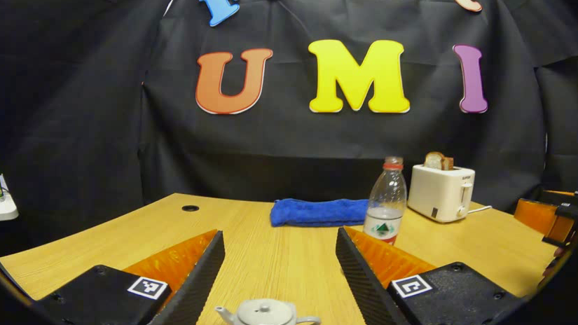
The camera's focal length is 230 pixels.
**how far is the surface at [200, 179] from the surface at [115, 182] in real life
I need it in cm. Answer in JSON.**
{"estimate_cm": 37.3}

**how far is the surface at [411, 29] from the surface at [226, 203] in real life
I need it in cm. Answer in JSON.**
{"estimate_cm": 102.7}

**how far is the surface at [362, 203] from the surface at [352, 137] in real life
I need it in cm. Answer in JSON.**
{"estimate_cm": 24.8}

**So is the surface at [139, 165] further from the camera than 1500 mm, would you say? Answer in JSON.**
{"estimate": false}

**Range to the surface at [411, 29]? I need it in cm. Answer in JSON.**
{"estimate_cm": 62.2}

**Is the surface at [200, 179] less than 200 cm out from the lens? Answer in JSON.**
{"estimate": true}

